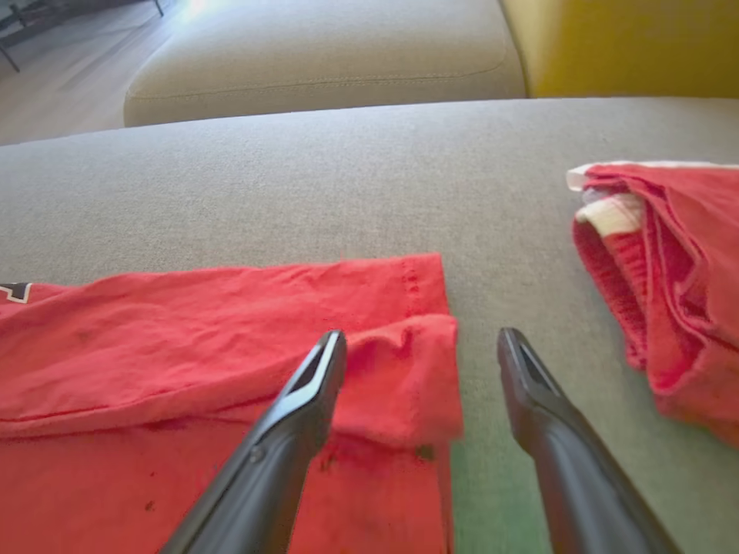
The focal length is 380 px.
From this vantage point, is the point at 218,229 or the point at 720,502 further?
the point at 218,229

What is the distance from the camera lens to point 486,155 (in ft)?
0.900

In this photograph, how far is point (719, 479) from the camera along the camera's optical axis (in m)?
0.119

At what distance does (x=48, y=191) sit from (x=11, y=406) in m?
0.227

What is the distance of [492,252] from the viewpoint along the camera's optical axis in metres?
0.208

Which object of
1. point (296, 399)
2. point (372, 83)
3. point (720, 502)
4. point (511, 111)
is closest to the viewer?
point (296, 399)

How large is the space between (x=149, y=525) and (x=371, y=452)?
0.287 feet

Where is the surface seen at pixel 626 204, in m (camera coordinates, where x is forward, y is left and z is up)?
(0.156, -0.112, 0.032)

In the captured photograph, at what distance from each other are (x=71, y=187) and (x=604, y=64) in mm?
544

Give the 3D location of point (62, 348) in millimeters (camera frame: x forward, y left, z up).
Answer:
(193, 146, -34)

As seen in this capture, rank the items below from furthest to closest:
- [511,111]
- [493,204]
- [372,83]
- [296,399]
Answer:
[372,83] → [511,111] → [493,204] → [296,399]

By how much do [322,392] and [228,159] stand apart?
28.1cm

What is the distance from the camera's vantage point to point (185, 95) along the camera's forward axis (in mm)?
570

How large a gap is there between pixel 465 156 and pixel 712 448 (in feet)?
0.735

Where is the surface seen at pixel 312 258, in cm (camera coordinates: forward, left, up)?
(23.1, 3.3, 1.1)

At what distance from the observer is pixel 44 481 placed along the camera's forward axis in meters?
0.158

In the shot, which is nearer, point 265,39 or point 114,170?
point 114,170

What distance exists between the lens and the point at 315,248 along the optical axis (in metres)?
0.238

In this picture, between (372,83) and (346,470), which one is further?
(372,83)

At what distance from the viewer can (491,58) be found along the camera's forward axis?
1.668 ft

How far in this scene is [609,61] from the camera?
1.372 feet

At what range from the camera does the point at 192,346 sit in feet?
0.581

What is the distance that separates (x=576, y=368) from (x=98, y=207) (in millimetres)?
337
